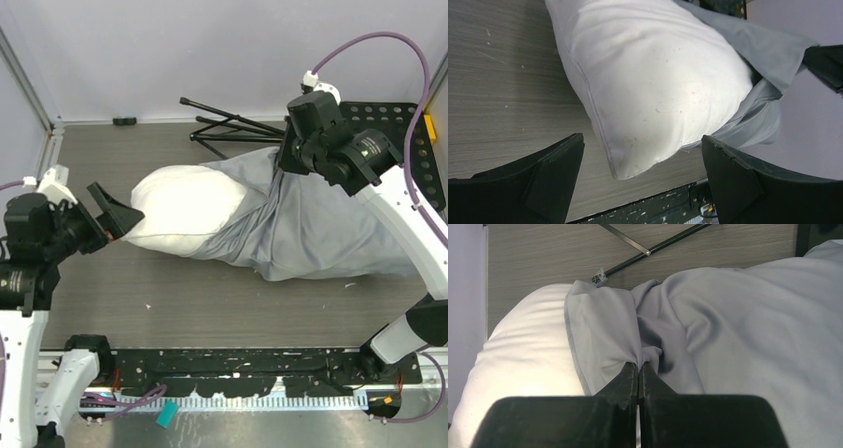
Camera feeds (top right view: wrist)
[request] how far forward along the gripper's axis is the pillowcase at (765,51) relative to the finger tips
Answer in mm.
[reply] ~176 millimetres
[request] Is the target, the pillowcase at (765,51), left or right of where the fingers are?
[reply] Right
